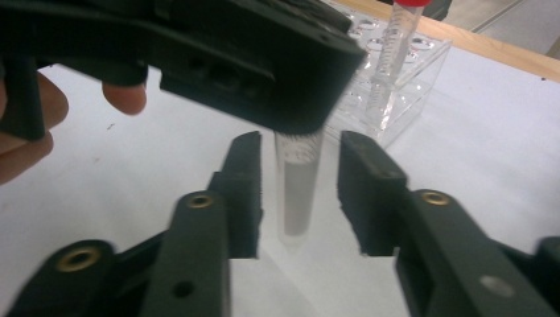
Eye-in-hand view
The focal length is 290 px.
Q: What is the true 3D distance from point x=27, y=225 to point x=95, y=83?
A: Around 17.0 cm, point to point.
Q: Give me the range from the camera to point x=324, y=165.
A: It's about 23.3 cm away.
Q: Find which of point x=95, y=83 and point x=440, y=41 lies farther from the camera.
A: Point x=95, y=83 is farther.
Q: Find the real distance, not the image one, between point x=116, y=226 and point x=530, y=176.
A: I get 31.1 cm.
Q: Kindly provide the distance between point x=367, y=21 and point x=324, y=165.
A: Roughly 13.0 cm.
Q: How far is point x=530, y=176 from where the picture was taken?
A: 22.1 cm or so.
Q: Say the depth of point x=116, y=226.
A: Around 20.0 cm.
